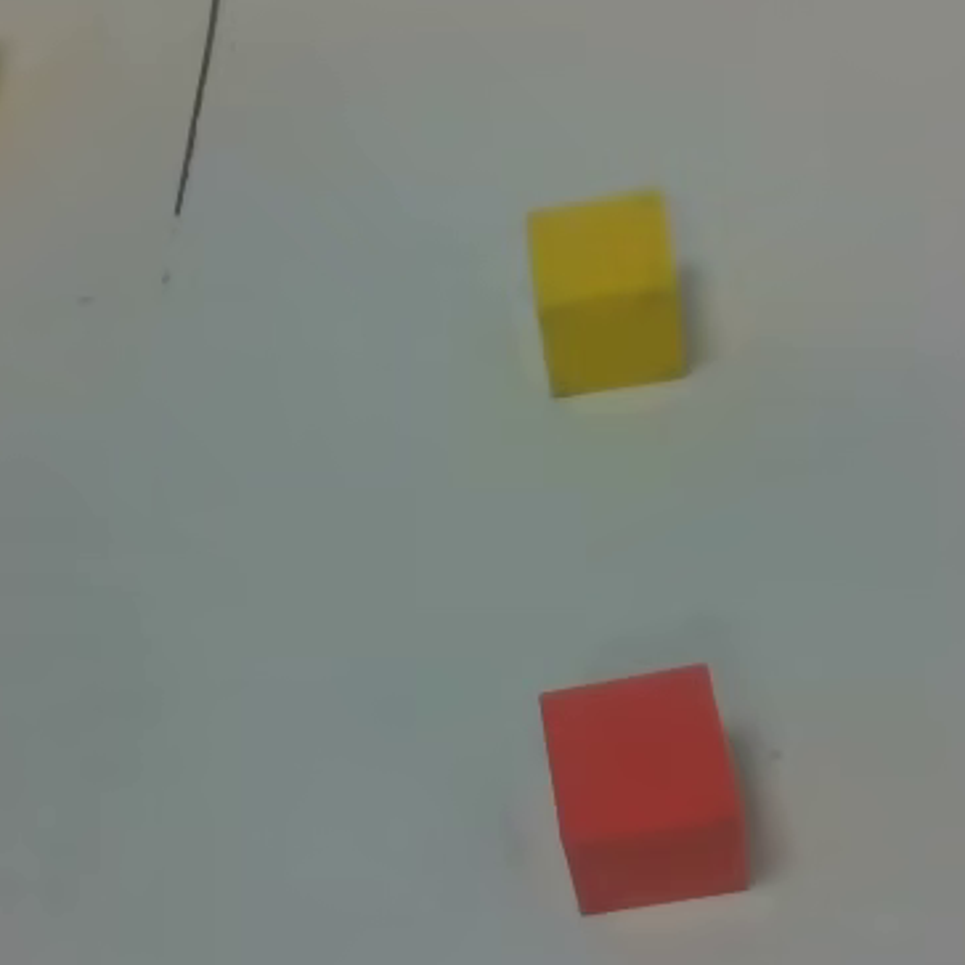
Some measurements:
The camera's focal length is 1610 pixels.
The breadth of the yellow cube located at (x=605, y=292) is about 0.04 meters.
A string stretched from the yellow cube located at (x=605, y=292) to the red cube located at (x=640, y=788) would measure 0.16 meters.
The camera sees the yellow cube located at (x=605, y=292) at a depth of 0.45 meters.
